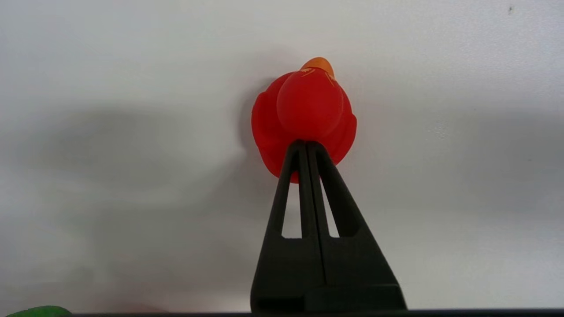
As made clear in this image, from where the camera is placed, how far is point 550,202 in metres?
0.140

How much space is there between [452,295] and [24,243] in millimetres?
235

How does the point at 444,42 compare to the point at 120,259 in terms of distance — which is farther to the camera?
the point at 120,259

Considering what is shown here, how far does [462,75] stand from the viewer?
0.446ft

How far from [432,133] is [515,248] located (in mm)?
73

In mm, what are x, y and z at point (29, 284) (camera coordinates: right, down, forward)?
(-145, 69, 160)

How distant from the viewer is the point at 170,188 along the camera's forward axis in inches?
5.92

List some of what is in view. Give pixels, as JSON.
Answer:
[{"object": "orange beak", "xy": [318, 65]}]

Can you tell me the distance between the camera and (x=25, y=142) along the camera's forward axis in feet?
0.501

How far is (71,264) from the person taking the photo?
0.157 meters

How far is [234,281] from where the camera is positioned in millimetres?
153

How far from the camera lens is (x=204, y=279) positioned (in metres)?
0.154

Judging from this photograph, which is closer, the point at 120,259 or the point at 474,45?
the point at 474,45

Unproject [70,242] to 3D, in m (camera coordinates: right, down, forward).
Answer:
(-0.120, 0.044, 0.156)

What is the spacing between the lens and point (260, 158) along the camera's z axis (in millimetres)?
146

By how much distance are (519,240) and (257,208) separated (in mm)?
135

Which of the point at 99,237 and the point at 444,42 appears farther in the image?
the point at 99,237

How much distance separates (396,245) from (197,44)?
0.144m
